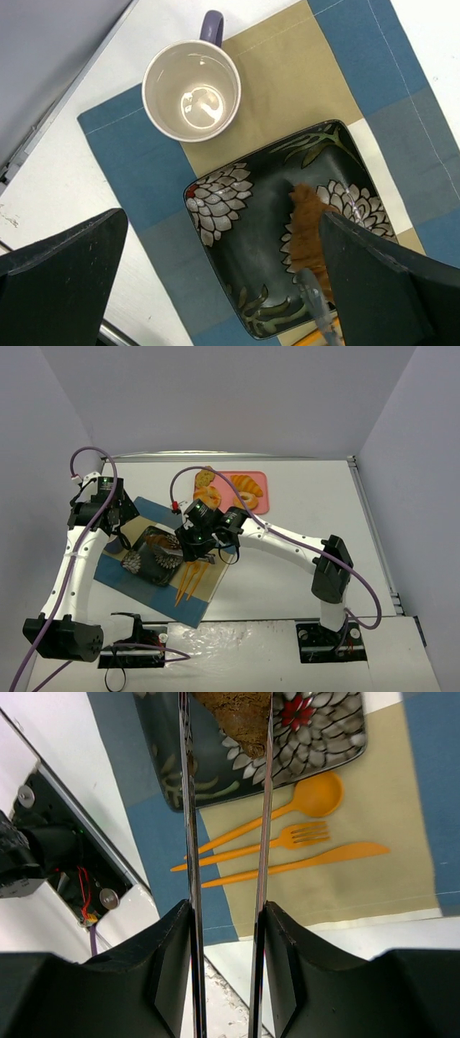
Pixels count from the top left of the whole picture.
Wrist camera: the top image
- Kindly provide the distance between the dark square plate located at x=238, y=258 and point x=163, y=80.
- 20.3 centimetres
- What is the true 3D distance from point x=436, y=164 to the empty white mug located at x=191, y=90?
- 28.2 centimetres
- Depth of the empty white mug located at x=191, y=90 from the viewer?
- 35.2 centimetres
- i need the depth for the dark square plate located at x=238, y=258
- 36.4 centimetres
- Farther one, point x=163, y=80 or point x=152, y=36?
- Point x=152, y=36
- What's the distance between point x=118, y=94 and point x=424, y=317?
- 36.0 centimetres
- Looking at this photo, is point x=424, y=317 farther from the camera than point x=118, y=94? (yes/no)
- No
